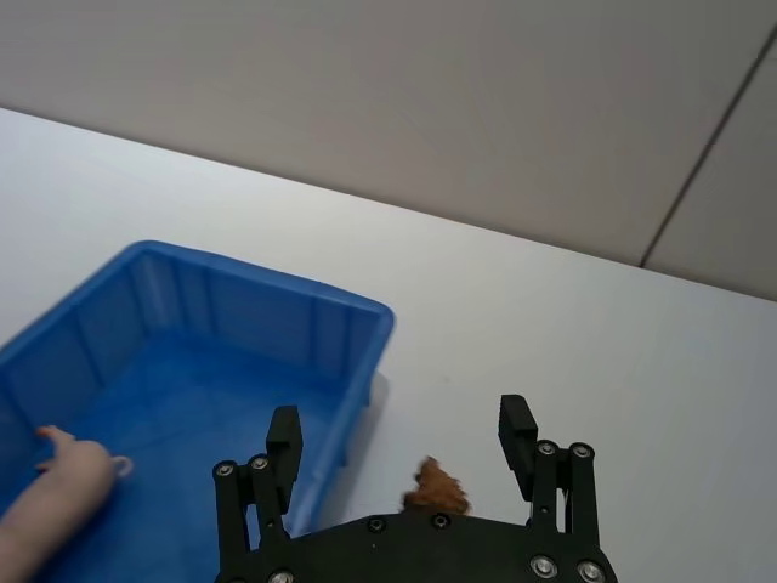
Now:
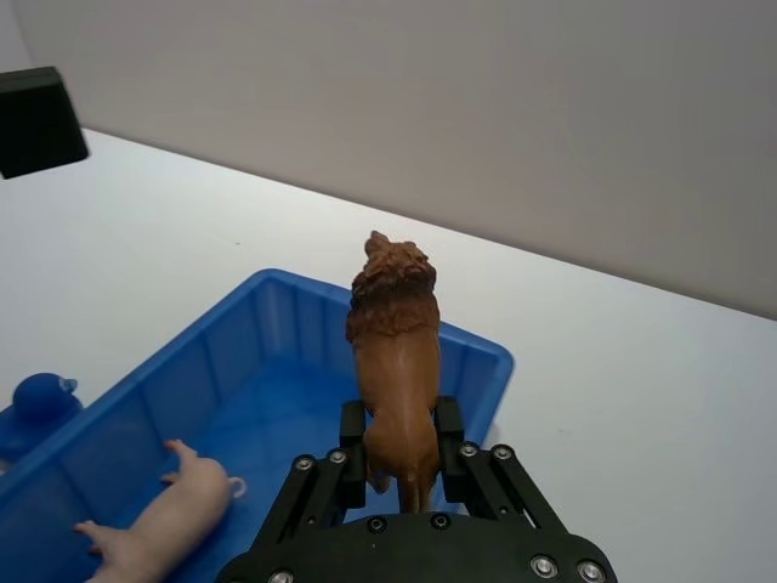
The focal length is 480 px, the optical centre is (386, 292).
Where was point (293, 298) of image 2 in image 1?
[173, 270]
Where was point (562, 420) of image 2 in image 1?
[447, 370]
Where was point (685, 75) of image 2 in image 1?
[547, 44]
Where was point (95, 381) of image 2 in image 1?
out of view
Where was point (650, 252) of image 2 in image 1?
[525, 210]
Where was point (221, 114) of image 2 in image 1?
[85, 73]
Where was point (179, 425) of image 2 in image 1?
[52, 410]
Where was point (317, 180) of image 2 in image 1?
[201, 146]
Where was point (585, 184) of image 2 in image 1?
[466, 147]
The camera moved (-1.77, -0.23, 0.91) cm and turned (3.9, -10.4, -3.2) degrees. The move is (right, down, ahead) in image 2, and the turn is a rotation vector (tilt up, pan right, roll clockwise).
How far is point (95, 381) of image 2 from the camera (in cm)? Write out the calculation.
Same point in image 1: out of view, so can't triangulate
Depth ≈ 33.8 cm
